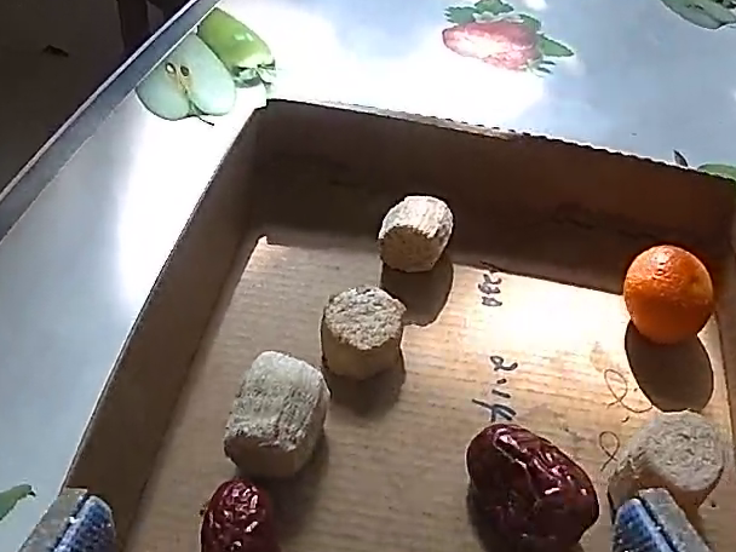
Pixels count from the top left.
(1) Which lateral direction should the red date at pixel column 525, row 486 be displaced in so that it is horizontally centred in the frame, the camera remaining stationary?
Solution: left
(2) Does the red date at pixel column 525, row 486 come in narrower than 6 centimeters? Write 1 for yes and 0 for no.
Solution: 1
